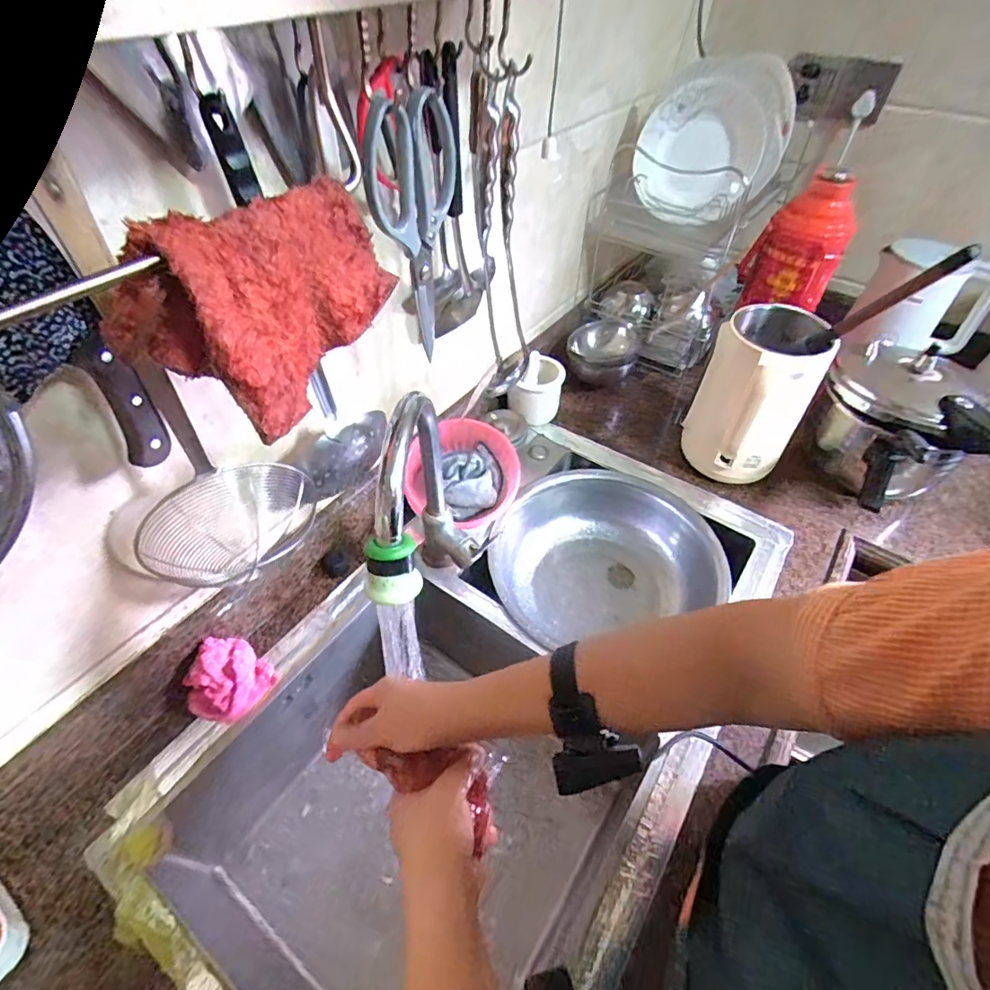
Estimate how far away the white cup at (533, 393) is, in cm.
94.0
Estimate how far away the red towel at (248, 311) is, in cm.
34.4
